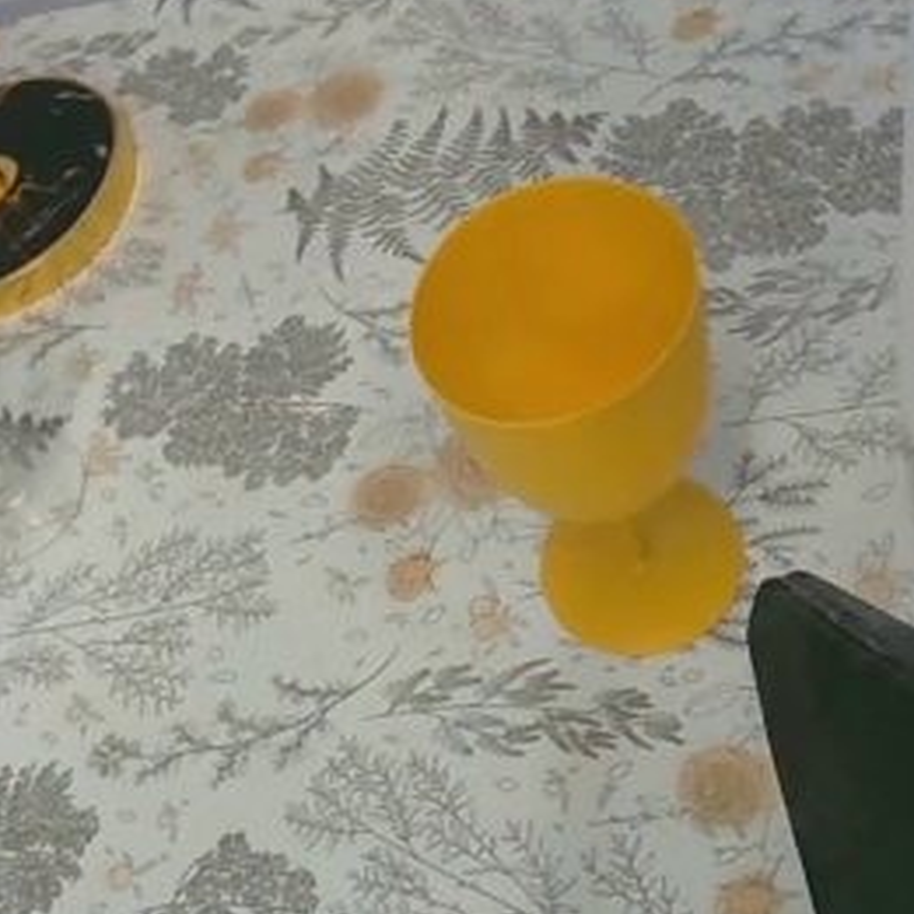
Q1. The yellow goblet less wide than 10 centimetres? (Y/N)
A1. Y.

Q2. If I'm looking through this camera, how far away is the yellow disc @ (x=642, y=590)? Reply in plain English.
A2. The yellow disc @ (x=642, y=590) has a depth from the camera of 50.1 centimetres.

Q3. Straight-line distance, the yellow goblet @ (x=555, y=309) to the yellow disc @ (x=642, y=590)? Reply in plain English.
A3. The real-world distance between the yellow goblet @ (x=555, y=309) and the yellow disc @ (x=642, y=590) is approximately 12.7 centimetres.

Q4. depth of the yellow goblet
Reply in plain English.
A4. The yellow goblet sits 43.1 centimetres from the camera.

